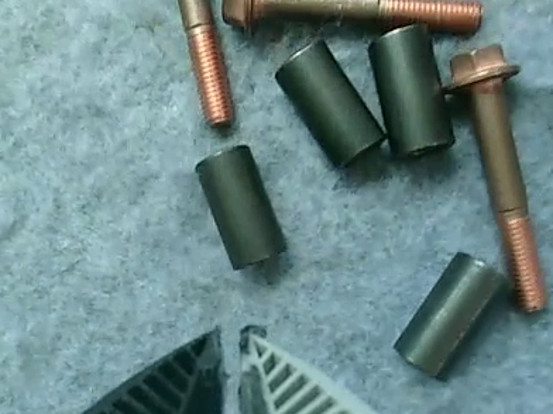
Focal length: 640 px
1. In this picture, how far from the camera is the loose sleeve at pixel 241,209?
roughly 0.187 metres
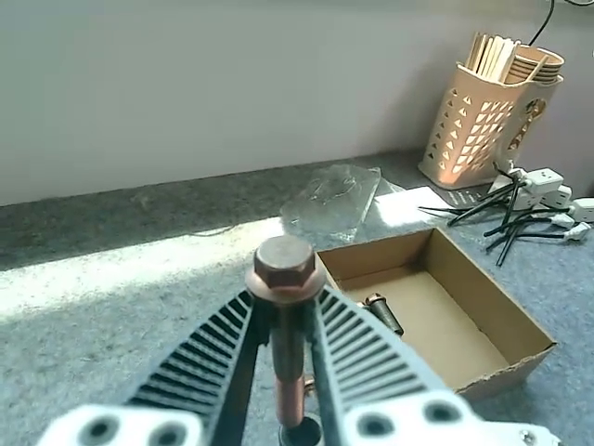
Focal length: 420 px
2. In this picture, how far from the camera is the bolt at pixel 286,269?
roughly 0.109 metres
